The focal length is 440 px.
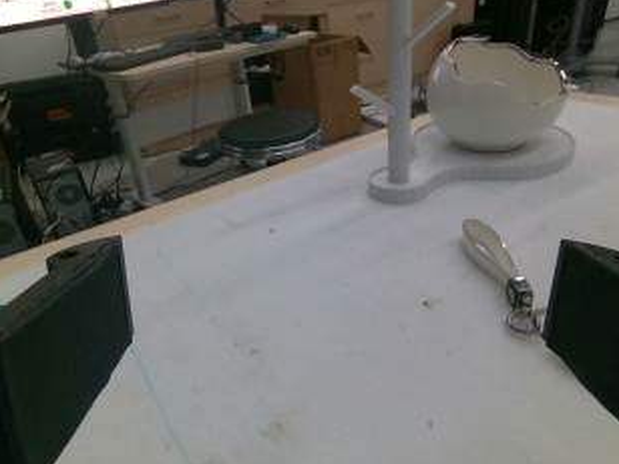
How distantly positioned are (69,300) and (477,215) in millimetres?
360

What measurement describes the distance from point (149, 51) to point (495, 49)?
1.38 meters

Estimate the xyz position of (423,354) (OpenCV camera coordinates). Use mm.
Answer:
(64, 70, 251)

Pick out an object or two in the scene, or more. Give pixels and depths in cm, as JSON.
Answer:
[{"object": "strap", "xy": [487, 250], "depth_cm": 31.2}]

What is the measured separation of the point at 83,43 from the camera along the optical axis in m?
1.55

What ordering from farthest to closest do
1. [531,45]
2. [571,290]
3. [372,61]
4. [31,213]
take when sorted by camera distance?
[531,45]
[372,61]
[31,213]
[571,290]

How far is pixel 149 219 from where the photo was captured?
0.47m

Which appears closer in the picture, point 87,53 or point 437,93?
point 437,93

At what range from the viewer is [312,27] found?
2.46 meters

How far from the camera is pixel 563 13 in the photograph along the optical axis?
11.147 feet

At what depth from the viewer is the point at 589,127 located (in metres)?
0.54

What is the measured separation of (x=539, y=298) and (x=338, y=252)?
14.3 cm

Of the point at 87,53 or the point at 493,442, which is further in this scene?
the point at 87,53

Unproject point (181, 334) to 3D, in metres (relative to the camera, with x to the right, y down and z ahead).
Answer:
(-0.083, 0.067, 0.281)

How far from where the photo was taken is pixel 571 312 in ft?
0.29

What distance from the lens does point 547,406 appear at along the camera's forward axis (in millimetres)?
216

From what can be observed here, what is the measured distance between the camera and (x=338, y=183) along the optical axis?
45.8 cm

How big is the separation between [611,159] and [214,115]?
1.92 m
